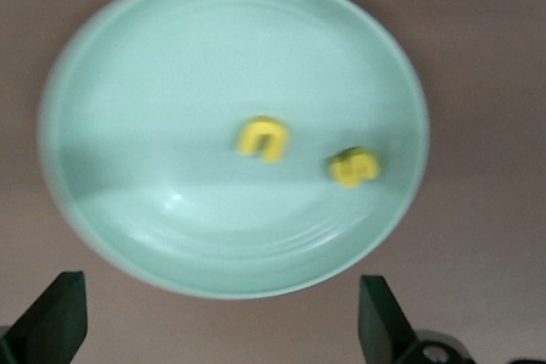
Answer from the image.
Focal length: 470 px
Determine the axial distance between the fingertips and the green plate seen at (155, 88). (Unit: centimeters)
about 9.6cm
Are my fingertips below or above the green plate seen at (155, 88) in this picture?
below
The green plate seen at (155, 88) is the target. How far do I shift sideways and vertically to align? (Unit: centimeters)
left: 4.3cm; up: 6.3cm
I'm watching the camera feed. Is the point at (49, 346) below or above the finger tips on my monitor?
below
